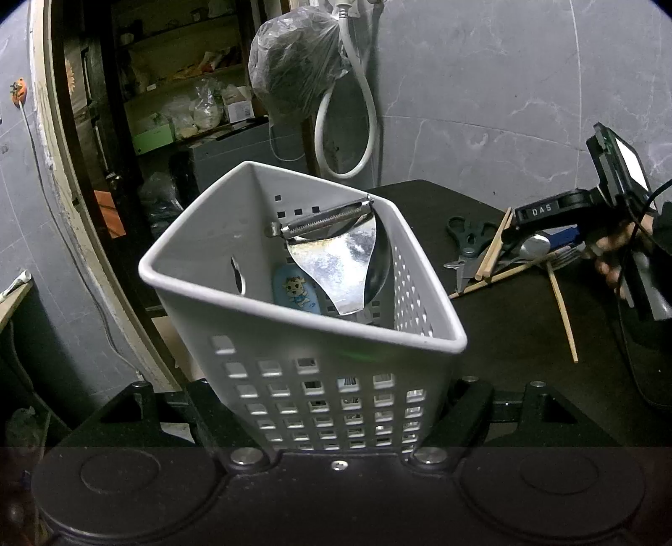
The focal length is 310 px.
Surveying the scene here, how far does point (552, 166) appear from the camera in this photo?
1.187 feet

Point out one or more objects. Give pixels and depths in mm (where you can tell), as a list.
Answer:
- single chopstick (561, 309): 275 mm
- white basket (319, 391)
- white hose (371, 126): 723 mm
- plastic bag (294, 72): 547 mm
- doorway (84, 168): 649 mm
- metal peeler (336, 248): 168 mm

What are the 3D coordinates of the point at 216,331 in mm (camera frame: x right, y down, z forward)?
(-34, 11, 81)

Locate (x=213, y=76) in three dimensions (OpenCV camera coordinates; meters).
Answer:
(-0.775, -1.316, 1.485)

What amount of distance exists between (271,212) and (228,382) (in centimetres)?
11.1

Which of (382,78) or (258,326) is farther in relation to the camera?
(382,78)

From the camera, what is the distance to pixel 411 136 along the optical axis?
25.96 inches

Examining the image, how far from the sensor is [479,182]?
52.4cm

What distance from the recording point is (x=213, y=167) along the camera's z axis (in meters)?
1.037

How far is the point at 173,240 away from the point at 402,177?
29.68 inches

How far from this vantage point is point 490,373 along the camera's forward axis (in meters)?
0.234

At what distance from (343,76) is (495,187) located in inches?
18.27

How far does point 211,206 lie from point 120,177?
1.578 m

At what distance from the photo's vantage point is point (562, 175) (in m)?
0.352

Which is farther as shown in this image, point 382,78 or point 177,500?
point 382,78

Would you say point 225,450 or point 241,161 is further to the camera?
point 241,161

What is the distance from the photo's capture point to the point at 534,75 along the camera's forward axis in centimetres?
31.1

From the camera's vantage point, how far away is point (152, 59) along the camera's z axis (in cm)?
125.4
